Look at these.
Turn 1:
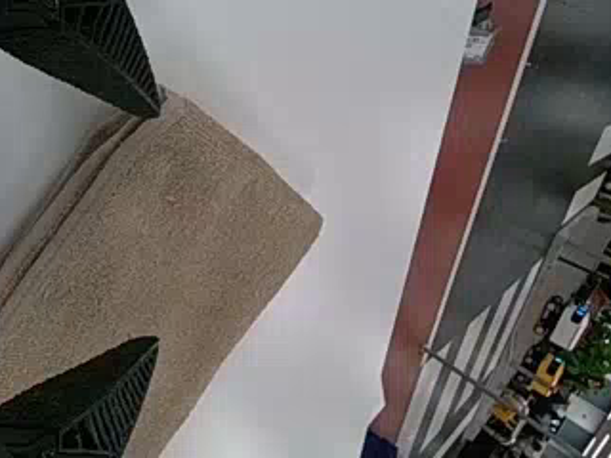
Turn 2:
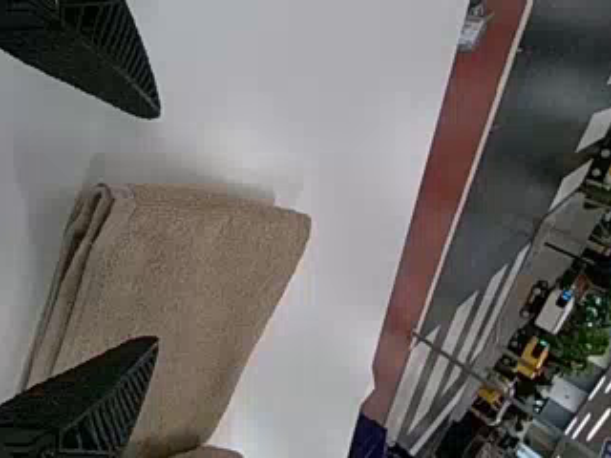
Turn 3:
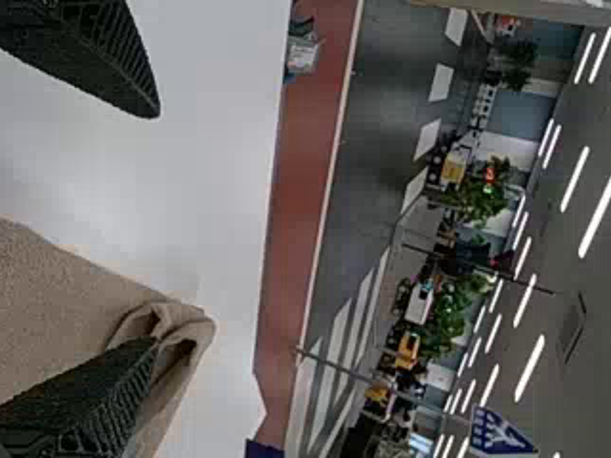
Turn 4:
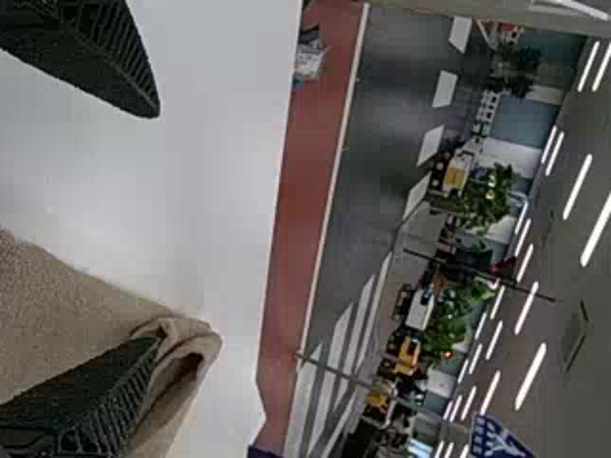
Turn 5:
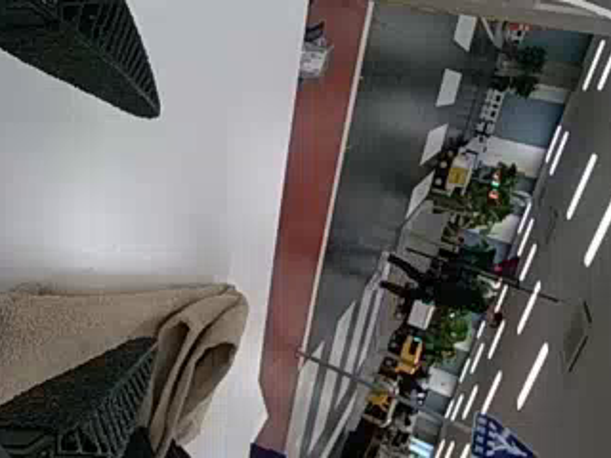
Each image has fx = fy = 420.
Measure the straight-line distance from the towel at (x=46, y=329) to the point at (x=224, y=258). 22 centimetres
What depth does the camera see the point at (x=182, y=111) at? 34 centimetres
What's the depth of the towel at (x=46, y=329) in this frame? 27 centimetres
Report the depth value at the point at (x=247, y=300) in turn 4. 56 centimetres
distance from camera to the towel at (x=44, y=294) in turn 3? 27 centimetres
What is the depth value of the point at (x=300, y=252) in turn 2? 35 centimetres
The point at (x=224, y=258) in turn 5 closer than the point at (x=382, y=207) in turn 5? yes
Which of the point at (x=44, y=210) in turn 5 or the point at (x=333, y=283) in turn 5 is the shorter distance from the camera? the point at (x=44, y=210) in turn 5
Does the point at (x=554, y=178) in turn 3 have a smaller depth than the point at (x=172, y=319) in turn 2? no
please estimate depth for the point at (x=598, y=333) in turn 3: 414 centimetres
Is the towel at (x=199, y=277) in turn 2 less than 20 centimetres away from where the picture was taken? no
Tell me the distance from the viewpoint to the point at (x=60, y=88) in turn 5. 25 centimetres
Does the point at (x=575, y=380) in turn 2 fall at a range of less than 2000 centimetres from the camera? yes
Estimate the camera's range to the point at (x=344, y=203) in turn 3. 366 centimetres
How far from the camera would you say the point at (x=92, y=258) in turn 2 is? 23 centimetres
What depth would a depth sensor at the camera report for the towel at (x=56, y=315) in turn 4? 28 centimetres
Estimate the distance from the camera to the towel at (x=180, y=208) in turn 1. 26 centimetres
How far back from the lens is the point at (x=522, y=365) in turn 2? 737 centimetres
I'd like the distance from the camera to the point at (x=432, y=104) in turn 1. 43 centimetres
